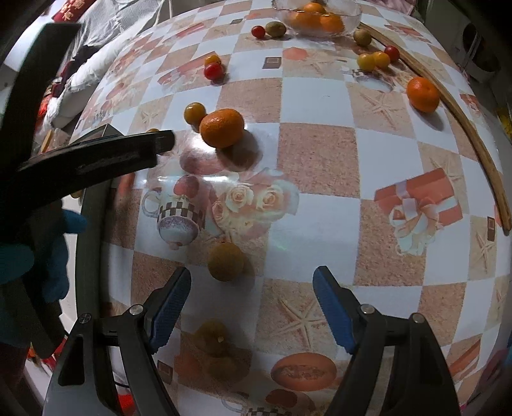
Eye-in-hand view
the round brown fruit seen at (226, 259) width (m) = 0.026
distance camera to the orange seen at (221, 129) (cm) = 13.4
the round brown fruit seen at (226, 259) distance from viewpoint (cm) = 12.9
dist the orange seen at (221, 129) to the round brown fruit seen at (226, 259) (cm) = 9.4
